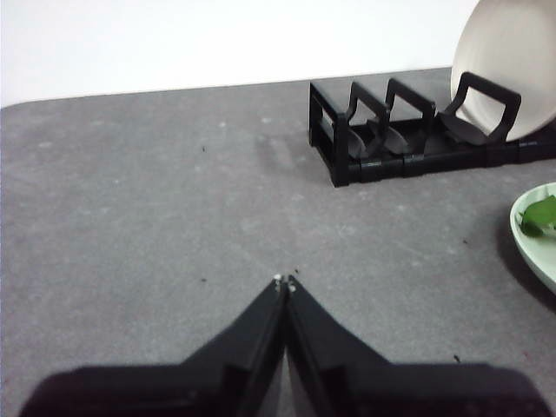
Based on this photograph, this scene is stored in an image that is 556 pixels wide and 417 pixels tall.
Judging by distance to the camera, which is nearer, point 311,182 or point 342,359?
point 342,359

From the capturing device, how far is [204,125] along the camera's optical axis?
570 millimetres

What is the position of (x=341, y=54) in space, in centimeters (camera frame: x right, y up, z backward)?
(10.7, 29.1, -74.3)

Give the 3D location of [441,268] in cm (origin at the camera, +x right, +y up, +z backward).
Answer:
(12.4, -4.7, -31.1)

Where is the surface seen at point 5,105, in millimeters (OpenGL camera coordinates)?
(-477, 178, -676)

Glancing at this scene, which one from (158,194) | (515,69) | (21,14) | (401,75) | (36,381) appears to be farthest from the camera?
(401,75)

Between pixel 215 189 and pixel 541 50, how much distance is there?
1.263 feet

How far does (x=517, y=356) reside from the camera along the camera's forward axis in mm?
245

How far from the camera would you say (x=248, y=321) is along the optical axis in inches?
3.83

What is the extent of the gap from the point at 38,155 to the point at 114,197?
172 millimetres

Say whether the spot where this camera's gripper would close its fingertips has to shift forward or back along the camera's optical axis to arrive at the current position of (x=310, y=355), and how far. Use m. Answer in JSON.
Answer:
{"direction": "back", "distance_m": 0.051}

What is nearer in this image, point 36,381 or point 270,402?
point 270,402

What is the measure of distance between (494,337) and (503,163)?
0.259 meters

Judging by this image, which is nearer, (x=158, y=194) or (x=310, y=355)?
(x=310, y=355)

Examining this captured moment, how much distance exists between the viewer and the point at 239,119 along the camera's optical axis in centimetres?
58.7

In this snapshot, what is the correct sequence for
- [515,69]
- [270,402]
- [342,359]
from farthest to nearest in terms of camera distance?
[515,69] > [270,402] > [342,359]

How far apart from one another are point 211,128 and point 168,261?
28.6 centimetres

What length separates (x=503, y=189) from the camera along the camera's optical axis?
40.6cm

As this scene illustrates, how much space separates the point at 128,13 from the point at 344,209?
515mm

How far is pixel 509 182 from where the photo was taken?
1.364ft

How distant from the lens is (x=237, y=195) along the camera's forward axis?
0.411 metres

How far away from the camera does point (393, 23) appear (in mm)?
727

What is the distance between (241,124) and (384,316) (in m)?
0.380

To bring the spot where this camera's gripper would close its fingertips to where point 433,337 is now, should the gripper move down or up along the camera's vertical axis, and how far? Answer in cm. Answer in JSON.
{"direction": "down", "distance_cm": 5.7}

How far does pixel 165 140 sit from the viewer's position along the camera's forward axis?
532mm

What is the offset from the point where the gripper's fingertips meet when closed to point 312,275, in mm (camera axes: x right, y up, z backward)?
(22, -25, -175)

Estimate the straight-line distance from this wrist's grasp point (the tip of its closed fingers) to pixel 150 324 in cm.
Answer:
17.6
